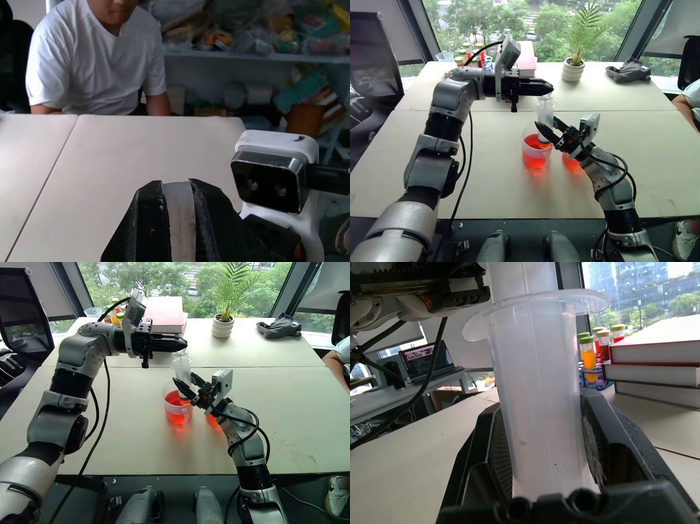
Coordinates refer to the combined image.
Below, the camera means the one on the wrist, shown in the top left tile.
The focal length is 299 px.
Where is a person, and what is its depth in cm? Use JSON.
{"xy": [96, 54], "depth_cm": 92.1}
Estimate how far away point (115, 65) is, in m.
0.98
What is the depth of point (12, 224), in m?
0.40
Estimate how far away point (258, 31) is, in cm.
144.4
